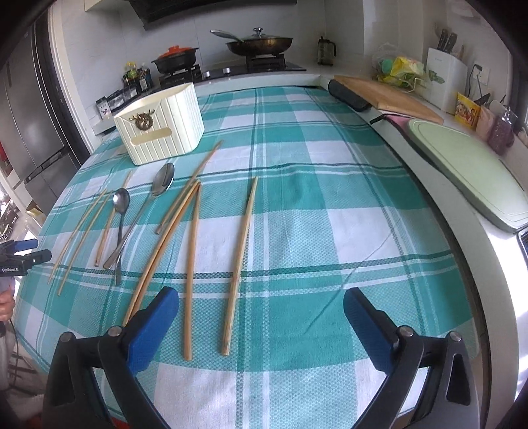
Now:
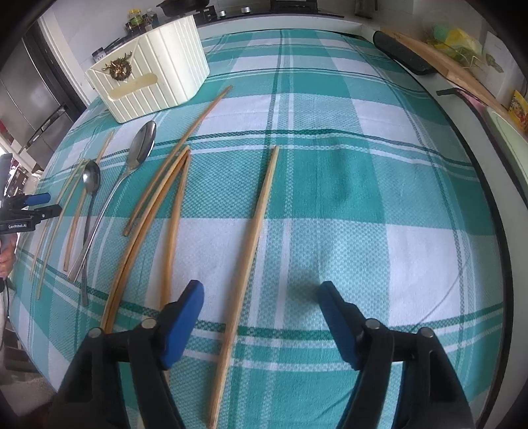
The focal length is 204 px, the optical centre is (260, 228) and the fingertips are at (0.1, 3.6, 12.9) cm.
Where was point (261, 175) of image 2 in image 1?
[248, 193]
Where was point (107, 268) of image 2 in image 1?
[141, 255]
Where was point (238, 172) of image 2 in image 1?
[234, 192]
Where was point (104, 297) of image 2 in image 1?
[137, 276]
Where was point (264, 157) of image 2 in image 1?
[249, 183]
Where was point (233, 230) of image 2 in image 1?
[233, 221]
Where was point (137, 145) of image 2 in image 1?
[161, 178]
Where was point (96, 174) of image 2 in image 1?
[125, 198]
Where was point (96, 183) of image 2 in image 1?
[125, 205]
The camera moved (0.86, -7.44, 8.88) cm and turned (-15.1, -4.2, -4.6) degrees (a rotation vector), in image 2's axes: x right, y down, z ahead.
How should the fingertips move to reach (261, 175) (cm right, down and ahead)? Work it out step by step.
In image 1: (248, 193)
Lens distortion: small
Without the rotation = (248, 193) rotated by (15.1, 4.2, 4.6) degrees = (268, 133)
Disparity in y = 133 − 175 = -42 px
Pixels from centre = 133 − 228 = -95 px
Depth = (focal length × move down − pixels from centre × move ahead) ÷ disparity = (204 × (-7.44) − (-95) × 8.88) ÷ (-42) = (-1517.76 − (-843.6)) ÷ (-42) = -674.16 ÷ (-42) = 16.1 cm
Right of the camera = (x − centre x) × depth ÷ focal length = (261 − 260) × 16.1 ÷ 204 = 0.1 cm
Down from the camera = (y − centre y) × depth ÷ focal length = (175 − 228) × 16.1 ÷ 204 = -4.2 cm
From the fingertips = (right, down, depth) − fingertips = (0.1, -4.2, 16.1) − (0.1, 3.6, 12.9) = (0.0, -7.8, 3.2) cm
Between the fingers? no
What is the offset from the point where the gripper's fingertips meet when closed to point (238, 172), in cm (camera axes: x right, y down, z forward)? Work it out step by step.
In image 1: (234, 192)
Lens distortion: small
Without the rotation = (234, 192) rotated by (15.1, 4.2, 4.6) degrees = (253, 131)
Disparity in y = 131 − 172 = -41 px
Pixels from centre = 131 − 228 = -97 px
Depth = (focal length × move down − pixels from centre × move ahead) ÷ disparity = (204 × (-7.44) − (-97) × 8.88) ÷ (-41) = (-1517.76 − (-861.36)) ÷ (-41) = -656.4 ÷ (-41) = 16.0 cm
Right of the camera = (x − centre x) × depth ÷ focal length = (238 − 260) × 16.0 ÷ 204 = -1.7 cm
Down from the camera = (y − centre y) × depth ÷ focal length = (172 − 228) × 16.0 ÷ 204 = -4.4 cm
From the fingertips = (right, down, depth) − fingertips = (-1.7, -4.4, 16.0) − (0.1, 3.6, 12.9) = (-1.8, -8.0, 3.1) cm
Between the fingers? no
